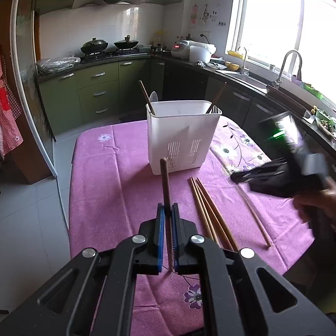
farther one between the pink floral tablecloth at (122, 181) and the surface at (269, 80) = surface at (269, 80)
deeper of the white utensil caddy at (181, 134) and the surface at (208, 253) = white utensil caddy at (181, 134)
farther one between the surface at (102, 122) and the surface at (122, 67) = surface at (102, 122)
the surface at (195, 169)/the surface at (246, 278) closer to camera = surface at (246, 278)
